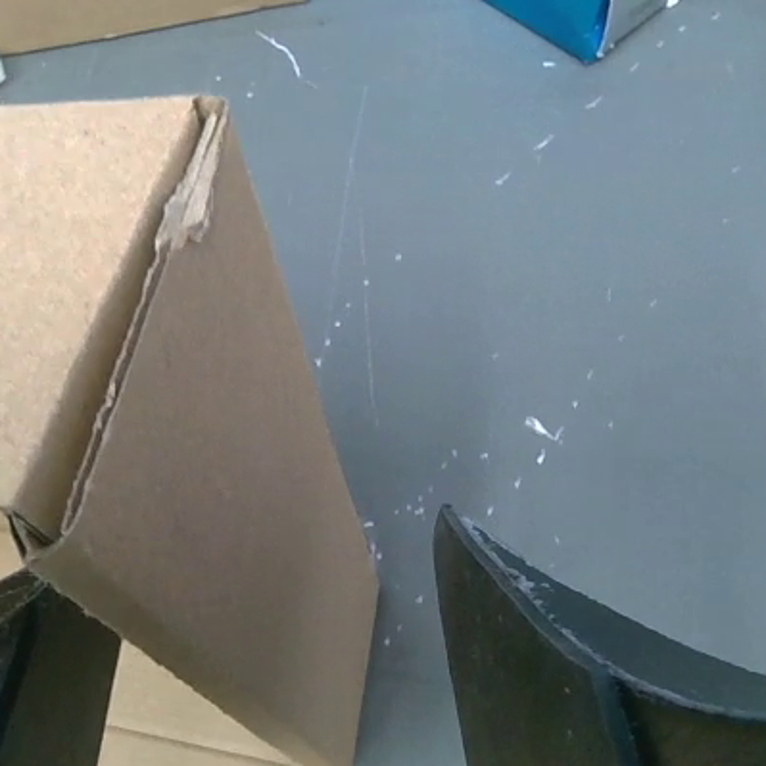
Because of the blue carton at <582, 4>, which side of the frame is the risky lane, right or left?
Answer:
right
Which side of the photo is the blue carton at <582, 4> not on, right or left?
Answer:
left
